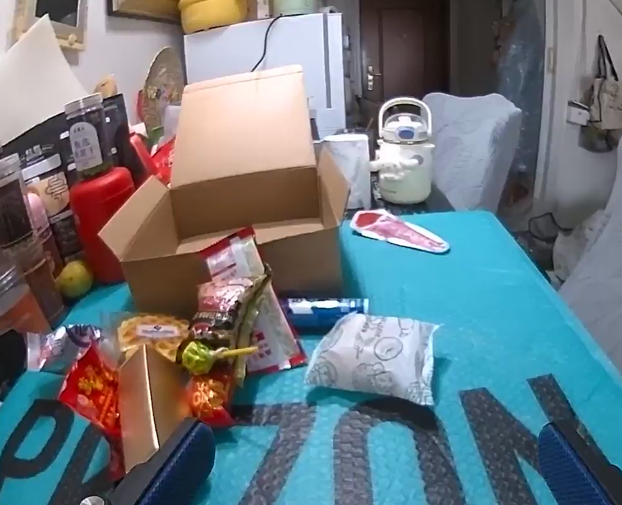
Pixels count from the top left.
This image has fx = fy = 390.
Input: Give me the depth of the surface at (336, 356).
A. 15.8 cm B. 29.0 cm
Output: B
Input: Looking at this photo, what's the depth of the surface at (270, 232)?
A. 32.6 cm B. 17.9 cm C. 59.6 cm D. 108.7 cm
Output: C
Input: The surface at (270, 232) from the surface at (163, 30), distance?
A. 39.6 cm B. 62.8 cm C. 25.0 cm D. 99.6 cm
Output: D
